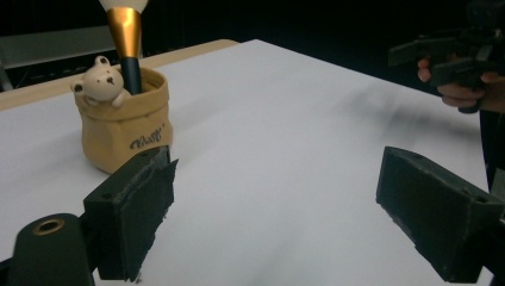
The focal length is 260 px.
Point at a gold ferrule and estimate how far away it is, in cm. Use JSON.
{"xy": [123, 16], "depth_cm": 24.1}
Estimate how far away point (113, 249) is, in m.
0.064
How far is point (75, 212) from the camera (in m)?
0.208
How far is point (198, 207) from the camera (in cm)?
22.7
